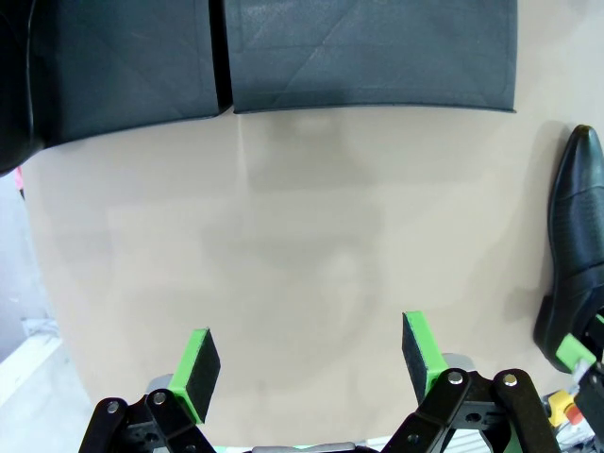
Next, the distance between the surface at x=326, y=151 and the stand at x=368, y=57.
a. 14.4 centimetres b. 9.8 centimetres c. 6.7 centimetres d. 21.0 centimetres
b.
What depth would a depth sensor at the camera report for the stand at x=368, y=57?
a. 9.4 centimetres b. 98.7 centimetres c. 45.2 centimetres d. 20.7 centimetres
d.
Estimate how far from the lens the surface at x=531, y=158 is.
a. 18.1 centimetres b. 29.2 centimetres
b.
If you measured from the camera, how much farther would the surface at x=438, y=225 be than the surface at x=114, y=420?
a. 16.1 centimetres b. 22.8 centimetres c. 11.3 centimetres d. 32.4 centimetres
b.
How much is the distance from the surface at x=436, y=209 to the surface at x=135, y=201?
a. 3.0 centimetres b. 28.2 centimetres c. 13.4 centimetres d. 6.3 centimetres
b.
